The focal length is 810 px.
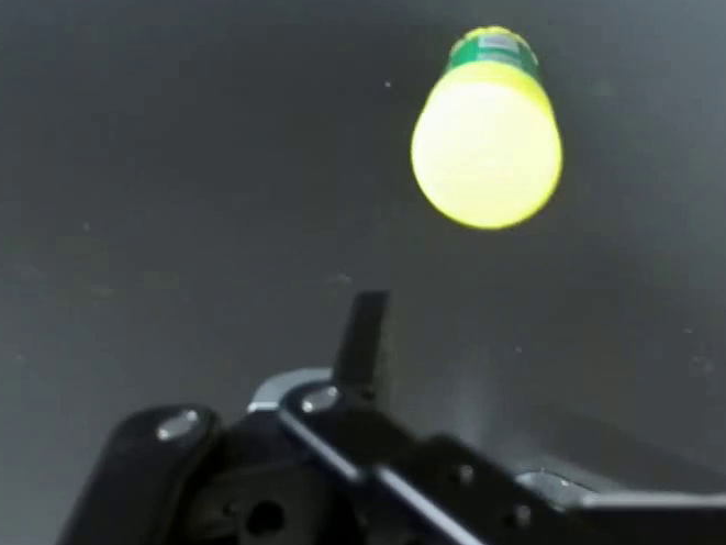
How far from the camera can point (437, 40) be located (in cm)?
26.8

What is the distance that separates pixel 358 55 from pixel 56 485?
0.735 feet

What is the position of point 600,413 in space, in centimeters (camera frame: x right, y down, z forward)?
(9.4, 5.6, 31.2)

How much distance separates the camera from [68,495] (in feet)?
1.20

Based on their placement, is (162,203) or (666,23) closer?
(666,23)

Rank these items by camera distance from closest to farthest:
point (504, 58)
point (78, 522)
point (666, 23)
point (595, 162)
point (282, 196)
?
point (78, 522) < point (504, 58) < point (666, 23) < point (595, 162) < point (282, 196)

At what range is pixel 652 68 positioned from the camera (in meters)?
0.26

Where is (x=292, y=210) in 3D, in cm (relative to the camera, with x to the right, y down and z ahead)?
(-2.5, -2.3, 30.0)

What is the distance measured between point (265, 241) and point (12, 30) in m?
0.11

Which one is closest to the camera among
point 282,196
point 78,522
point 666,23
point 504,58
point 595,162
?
point 78,522

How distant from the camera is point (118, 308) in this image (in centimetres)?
32.6

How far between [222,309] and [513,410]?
0.12 meters

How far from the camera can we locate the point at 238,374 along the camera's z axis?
330mm

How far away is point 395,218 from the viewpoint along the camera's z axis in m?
0.29

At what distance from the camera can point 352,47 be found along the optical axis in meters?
0.27

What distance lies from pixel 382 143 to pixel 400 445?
19.6 cm

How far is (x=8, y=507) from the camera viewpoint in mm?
372

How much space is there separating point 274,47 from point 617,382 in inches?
7.02

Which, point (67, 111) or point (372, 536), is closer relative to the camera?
point (372, 536)

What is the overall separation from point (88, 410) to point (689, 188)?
25.1cm

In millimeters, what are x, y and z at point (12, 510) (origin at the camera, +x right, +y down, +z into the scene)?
(-147, 101, 372)

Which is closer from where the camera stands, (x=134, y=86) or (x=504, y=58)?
(x=504, y=58)

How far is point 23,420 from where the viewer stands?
353 mm
